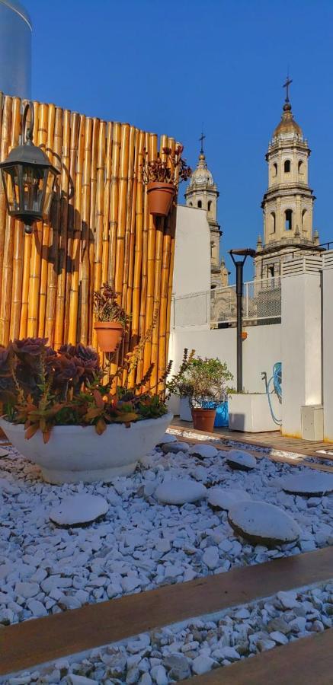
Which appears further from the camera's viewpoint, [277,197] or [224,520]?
[277,197]

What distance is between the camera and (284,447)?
3338 mm

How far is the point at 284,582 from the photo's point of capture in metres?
1.28

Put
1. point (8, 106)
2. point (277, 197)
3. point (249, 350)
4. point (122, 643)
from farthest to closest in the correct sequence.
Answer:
point (277, 197) → point (249, 350) → point (8, 106) → point (122, 643)

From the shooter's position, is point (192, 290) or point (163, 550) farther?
point (192, 290)

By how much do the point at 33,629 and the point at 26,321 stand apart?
109 inches

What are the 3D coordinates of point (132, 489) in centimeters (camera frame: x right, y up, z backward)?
(-14, -59, -209)

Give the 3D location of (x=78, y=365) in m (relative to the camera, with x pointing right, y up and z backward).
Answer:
(-0.40, -0.10, -2.33)

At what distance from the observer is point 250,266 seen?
8.72 meters

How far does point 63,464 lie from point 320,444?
14.1ft

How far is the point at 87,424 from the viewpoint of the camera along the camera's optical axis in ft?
6.82

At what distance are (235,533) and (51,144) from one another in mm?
3040

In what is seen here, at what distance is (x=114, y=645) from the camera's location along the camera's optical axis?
0.99 m

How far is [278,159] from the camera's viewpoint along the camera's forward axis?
2878 centimetres

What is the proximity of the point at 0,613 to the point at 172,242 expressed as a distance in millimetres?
3428

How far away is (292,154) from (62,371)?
29.1 metres

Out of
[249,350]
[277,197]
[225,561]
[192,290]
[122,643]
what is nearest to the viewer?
[122,643]

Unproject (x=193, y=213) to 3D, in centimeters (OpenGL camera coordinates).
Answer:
(70, 327, -1321)

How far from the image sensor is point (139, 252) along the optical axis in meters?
4.05

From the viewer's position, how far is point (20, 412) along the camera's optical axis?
2.12 m

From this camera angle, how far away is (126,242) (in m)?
3.98

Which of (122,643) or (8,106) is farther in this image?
(8,106)

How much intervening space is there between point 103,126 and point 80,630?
357 centimetres
